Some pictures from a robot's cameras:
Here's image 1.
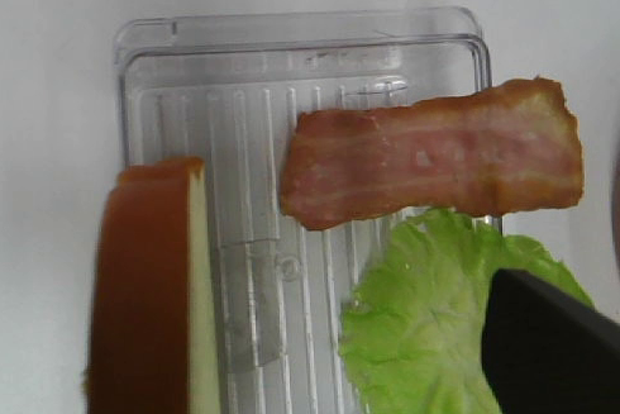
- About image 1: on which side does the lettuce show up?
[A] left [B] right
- [B]
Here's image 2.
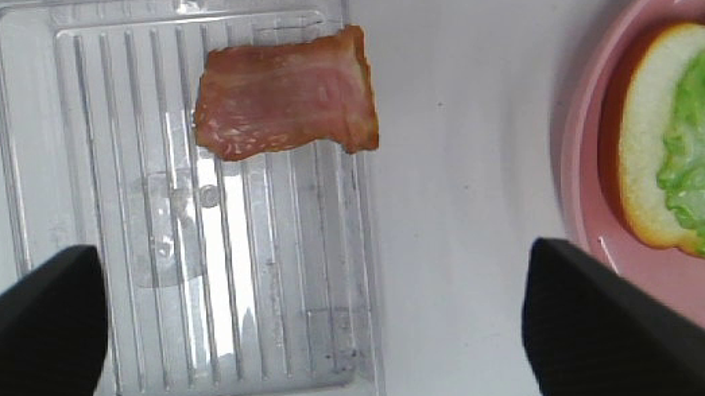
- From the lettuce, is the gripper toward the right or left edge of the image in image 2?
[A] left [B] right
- [A]
